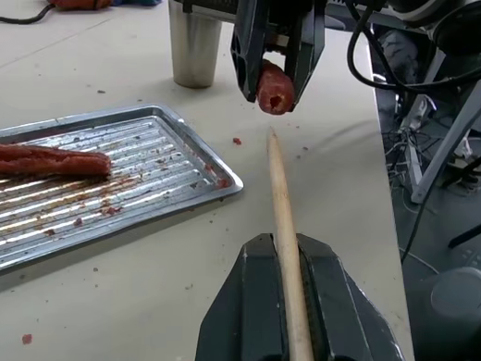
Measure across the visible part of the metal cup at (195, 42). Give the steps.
True span: about 5.1 cm
Edge pixels: (171, 45), (219, 41)
Span in pixels = sqrt((219 - 171)^2 + (45 - 41)^2) = 48 px
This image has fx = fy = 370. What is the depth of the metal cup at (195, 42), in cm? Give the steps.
Distance = focal length * true span / span in pixels = 370 * 5.1 / 48 = 39.3 cm
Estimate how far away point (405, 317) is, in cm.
21.9
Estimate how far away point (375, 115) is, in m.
0.434
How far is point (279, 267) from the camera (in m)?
0.079
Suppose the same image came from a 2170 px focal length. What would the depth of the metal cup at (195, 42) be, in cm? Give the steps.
Distance = focal length * true span / span in pixels = 2170 * 5.1 / 48 = 230.6 cm
